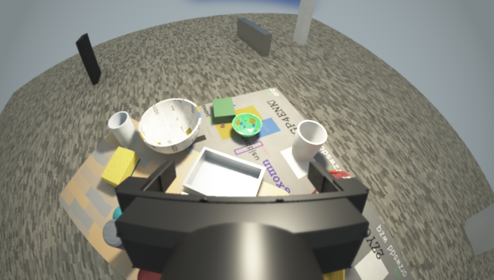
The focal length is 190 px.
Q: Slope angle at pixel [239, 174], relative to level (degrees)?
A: 0 degrees.
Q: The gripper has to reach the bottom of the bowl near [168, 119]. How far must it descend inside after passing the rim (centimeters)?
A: 8.1 centimeters.
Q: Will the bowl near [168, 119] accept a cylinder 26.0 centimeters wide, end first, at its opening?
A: No.
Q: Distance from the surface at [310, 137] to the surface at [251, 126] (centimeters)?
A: 18.6 centimeters.
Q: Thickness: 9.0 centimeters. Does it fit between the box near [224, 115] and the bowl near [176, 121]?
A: No.
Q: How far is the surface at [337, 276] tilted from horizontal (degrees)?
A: 90 degrees.
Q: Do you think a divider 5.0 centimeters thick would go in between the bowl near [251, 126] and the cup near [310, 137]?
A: Yes.
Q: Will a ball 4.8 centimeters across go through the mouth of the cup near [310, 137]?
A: Yes.
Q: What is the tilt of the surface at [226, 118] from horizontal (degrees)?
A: 89 degrees.
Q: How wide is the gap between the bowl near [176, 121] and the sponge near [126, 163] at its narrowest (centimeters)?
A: 4.3 centimeters.
